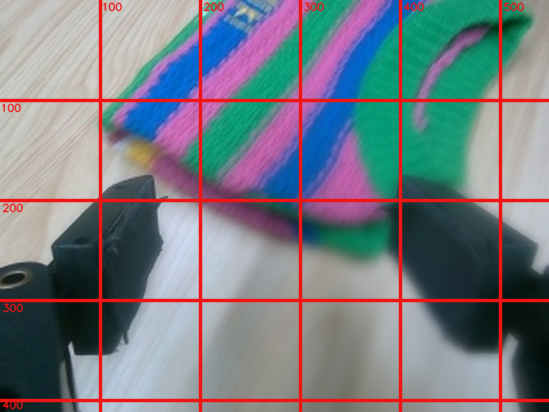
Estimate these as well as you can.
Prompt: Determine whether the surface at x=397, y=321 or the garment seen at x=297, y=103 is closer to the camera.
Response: The surface at x=397, y=321.

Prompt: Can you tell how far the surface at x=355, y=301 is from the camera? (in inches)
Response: It's roughly 5.0 inches from the lens.

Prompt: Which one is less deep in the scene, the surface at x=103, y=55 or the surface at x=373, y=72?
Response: The surface at x=373, y=72 is closest.

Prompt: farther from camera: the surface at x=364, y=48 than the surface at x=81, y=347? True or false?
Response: true

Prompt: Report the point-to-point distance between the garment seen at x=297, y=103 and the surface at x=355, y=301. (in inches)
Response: About 3.0 inches.

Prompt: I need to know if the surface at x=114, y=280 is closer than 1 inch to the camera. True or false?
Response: false

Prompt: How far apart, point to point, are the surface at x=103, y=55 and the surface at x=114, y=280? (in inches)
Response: It's about 6.7 inches.

